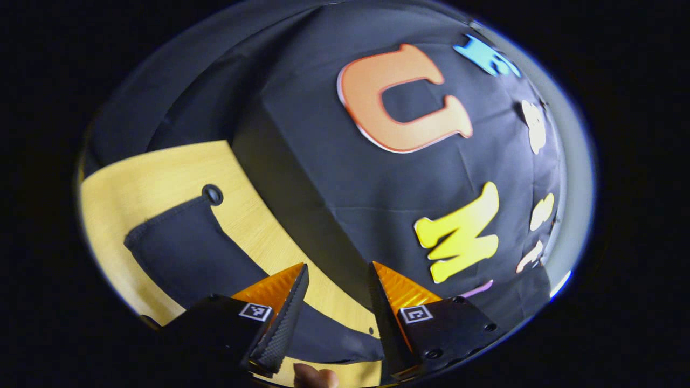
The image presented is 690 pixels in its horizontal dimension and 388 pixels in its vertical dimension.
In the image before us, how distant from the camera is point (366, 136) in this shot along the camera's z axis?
32.5cm

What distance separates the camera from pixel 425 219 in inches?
15.49

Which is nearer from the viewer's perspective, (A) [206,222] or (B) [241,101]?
(A) [206,222]

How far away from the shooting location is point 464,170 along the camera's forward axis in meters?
0.337

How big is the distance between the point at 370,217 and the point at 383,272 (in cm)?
28.1

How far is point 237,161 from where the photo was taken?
1.375 ft

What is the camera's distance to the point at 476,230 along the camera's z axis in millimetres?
400

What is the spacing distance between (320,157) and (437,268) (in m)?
0.519

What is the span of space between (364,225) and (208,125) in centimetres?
53.3

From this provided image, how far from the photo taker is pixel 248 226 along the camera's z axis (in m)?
0.369

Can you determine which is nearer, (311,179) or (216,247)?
(216,247)

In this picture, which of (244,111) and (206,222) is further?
(244,111)

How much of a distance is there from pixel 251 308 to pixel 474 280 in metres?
0.803

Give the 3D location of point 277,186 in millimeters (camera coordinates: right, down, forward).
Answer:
(-156, -29, 393)

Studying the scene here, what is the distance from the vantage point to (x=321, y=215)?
40.9 cm

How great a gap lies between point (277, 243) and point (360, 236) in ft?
0.735

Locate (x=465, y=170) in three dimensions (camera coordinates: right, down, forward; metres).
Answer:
(0.297, -0.074, 0.337)

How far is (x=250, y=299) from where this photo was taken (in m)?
0.077

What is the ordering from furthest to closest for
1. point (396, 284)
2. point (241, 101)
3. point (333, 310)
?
point (333, 310) > point (241, 101) > point (396, 284)

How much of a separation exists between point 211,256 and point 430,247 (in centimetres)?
52.9

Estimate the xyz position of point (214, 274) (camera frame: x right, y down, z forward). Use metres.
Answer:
(-0.227, 0.154, 0.212)

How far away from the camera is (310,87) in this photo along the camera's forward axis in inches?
11.24

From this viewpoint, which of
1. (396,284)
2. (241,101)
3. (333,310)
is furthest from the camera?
(333,310)
